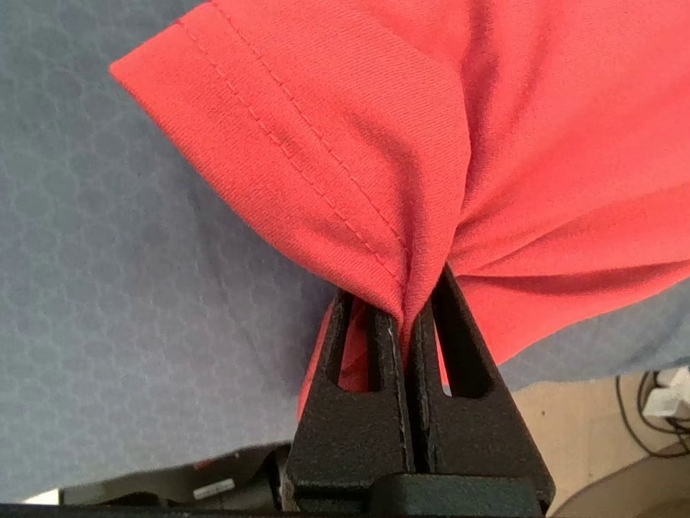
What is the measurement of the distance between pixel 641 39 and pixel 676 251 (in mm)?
68

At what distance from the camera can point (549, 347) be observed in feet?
0.602

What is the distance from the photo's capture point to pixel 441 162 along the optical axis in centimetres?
11.1

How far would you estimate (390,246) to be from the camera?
11.1cm

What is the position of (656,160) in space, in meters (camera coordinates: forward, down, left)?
(0.140, -0.030, -0.094)

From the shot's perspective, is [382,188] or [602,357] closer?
[382,188]

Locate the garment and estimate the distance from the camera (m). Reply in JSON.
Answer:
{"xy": [538, 144], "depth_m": 0.129}

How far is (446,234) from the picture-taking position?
0.366 ft

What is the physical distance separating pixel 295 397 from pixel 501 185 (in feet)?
0.298

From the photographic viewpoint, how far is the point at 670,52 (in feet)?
0.427

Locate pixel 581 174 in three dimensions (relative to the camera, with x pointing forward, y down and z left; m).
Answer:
(0.136, -0.025, -0.069)

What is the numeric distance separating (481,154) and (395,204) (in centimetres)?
3.1

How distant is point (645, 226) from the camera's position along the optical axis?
14.9 centimetres

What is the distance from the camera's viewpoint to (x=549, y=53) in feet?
0.402

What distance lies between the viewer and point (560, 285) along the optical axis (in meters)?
0.154

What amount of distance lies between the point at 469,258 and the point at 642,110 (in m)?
0.068

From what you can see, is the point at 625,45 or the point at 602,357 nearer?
the point at 625,45
